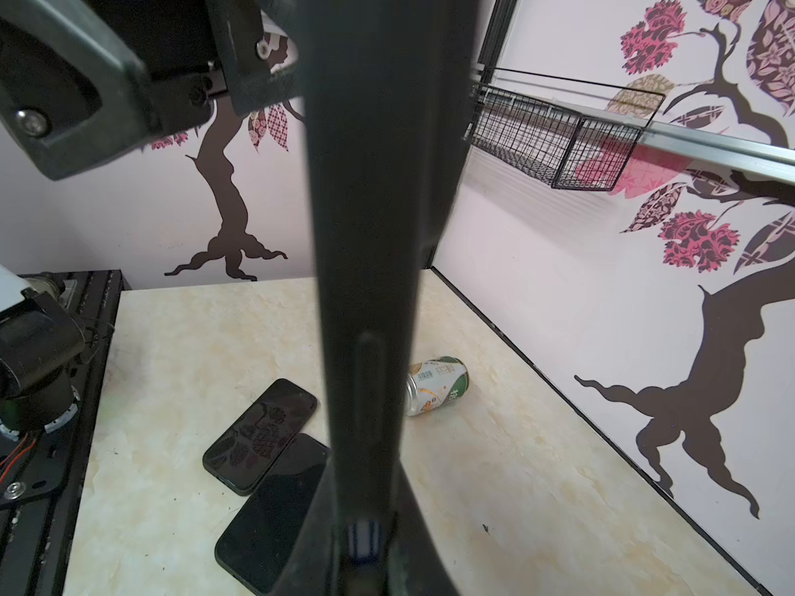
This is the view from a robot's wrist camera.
Q1. Sliding the camera sideways to get the phone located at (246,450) out of the shot quickest, which way should it move, right or left?
A1. Right.

Q2. Reading the photo left to right like a line of English text, do you come to the phone after or before the photo's centre?
A2. Before.

